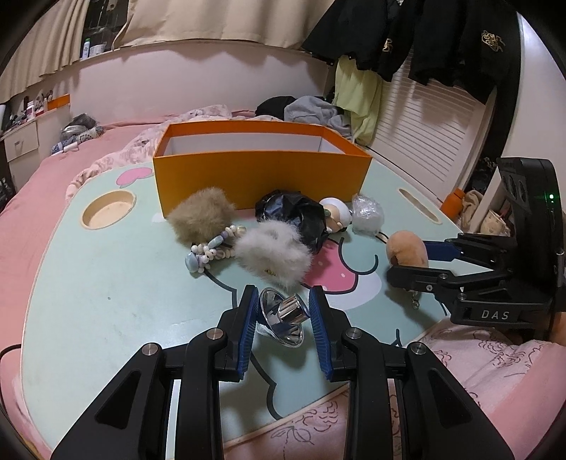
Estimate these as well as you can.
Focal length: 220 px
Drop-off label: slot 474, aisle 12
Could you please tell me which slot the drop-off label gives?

Slot 474

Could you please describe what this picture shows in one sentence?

Two black robot grippers are working over a pale table with an open orange box, fuzzy balls and other small items, in a room with clothes hanging in the background.

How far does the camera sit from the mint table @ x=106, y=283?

0.126 m

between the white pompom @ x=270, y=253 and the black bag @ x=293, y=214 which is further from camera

the black bag

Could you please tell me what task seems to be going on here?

Picking up small items, perhaps to tidy them

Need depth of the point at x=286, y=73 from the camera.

1.165 m

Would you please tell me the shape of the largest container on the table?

It is rectangular.

